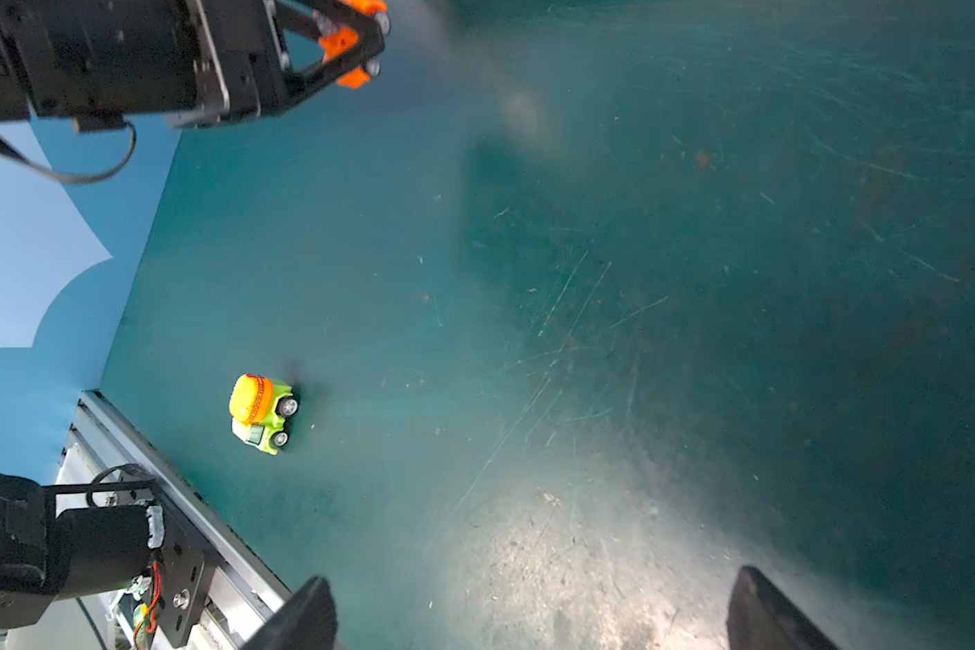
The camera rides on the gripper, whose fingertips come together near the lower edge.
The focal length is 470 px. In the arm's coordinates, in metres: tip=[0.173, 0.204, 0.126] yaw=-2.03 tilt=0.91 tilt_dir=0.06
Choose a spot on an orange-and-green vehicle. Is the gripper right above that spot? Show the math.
Orange-and-green vehicle: at (263, 404)
Where the gripper would land: (671, 536)
Gap right in the picture ≈ -0.266 m
Gap up in the picture ≈ 0.069 m
Picture right, in the arm's axes = (cos(yaw), sin(yaw)) = (cos(-2.03), sin(-2.03)) = (-0.443, -0.896)
Picture up, in the arm's axes = (-sin(yaw), cos(yaw)) = (0.896, -0.443)
Move = gap right × picture right + gap up × picture up = -0.266 × (-0.443, -0.896) + 0.069 × (0.896, -0.443) = (0.180, 0.208) m
New position = tip + move = (0.173, 0.204) + (0.180, 0.208) = (0.353, 0.412) m
Length of the move = √(0.180² + 0.208²) = 0.275 m
Lined up (within 0.02 m)? 0.275 ≥ 0.02, so no
